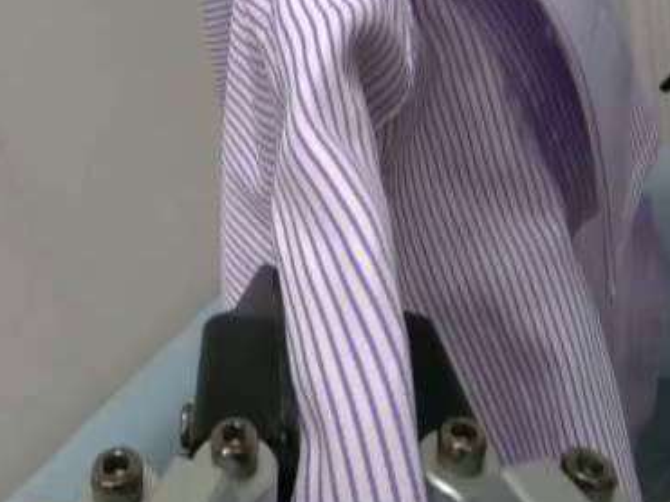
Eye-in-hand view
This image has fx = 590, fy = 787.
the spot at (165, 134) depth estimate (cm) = 72.8
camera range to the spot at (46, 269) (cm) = 61.0
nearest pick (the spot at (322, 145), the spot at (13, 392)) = spot at (322, 145)
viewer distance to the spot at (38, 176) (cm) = 60.8
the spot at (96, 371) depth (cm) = 64.8
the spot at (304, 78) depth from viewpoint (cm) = 13.5
